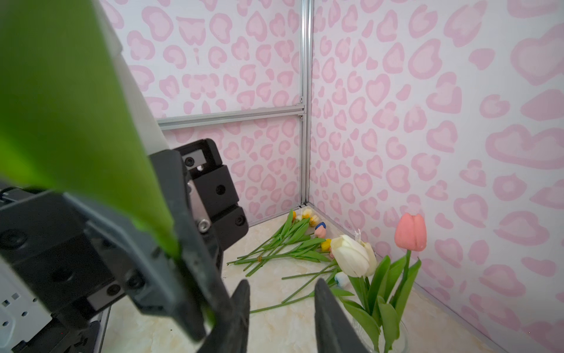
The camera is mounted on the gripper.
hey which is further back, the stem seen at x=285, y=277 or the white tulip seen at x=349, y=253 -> the stem
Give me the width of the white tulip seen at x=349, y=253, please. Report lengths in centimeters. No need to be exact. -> about 3 cm
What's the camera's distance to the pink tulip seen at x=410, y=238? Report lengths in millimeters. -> about 253 mm
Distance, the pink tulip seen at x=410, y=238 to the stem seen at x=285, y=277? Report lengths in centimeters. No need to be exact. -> about 39 cm
